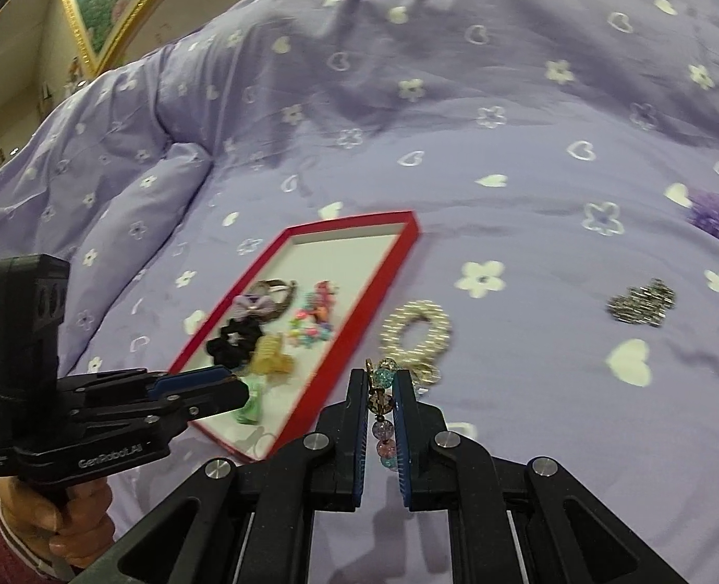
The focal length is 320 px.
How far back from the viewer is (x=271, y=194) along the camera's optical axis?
0.580 meters

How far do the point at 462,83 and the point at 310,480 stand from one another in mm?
544

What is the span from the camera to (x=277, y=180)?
0.594m

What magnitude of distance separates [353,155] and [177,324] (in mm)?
394

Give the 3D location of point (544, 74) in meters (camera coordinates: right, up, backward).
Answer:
(0.272, 0.332, -0.343)

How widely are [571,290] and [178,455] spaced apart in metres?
0.364

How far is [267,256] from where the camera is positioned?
0.437 meters

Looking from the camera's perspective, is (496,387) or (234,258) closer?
(496,387)

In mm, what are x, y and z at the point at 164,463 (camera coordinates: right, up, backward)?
(-178, -153, -220)

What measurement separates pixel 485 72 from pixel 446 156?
175 mm

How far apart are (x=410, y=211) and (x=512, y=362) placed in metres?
0.201

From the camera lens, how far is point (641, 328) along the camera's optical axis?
6.65 inches

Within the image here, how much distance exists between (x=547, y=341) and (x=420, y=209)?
228 mm

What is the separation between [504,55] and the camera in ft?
1.191

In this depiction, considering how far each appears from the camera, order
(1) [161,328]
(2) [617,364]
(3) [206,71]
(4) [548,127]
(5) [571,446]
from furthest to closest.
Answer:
(3) [206,71]
(1) [161,328]
(4) [548,127]
(2) [617,364]
(5) [571,446]

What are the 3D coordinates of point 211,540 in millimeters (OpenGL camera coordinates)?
(-31, -51, -46)

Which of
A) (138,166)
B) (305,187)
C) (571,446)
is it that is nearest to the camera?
(571,446)

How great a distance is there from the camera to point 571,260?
23.6 centimetres

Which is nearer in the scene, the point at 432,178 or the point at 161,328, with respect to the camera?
the point at 432,178

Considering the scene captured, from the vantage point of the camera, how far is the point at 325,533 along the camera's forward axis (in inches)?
5.91

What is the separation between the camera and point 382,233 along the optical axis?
37.9cm

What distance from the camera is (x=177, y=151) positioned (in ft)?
2.440

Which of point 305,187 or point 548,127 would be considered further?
point 305,187
